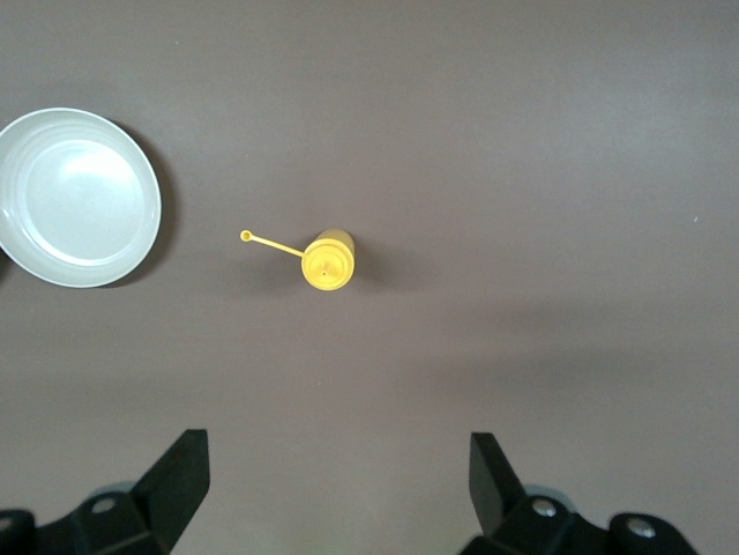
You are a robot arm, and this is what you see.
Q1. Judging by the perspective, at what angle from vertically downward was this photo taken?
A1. 10 deg

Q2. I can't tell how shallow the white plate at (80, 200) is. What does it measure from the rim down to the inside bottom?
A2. 1.8 centimeters

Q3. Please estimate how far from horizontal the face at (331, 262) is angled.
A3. 8 deg

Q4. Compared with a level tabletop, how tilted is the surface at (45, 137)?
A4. 21 deg

